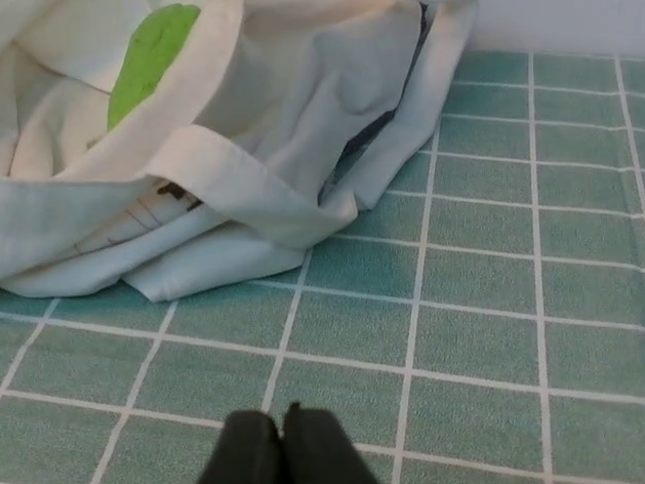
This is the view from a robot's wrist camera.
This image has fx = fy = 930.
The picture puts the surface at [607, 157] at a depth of 47 centimeters.
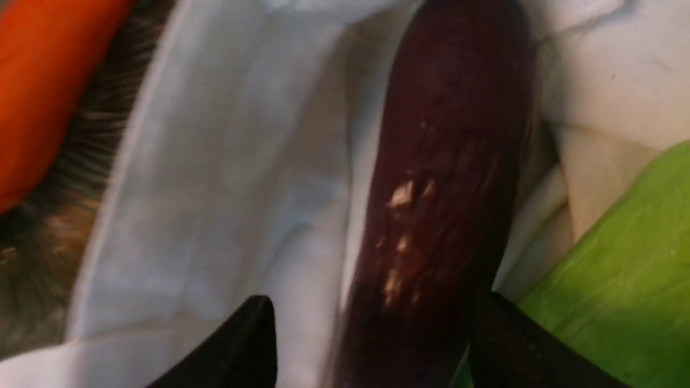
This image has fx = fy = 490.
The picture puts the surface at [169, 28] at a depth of 16 centimeters.
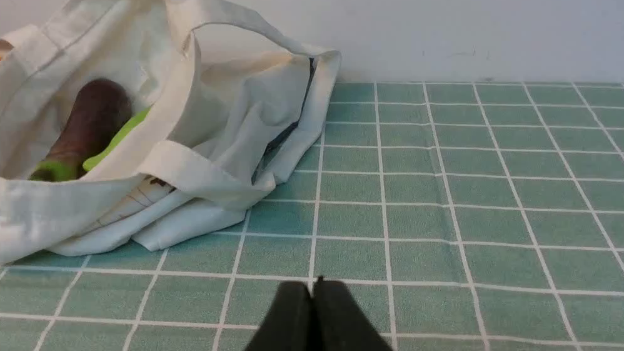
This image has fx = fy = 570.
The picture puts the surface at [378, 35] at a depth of 55 centimeters.
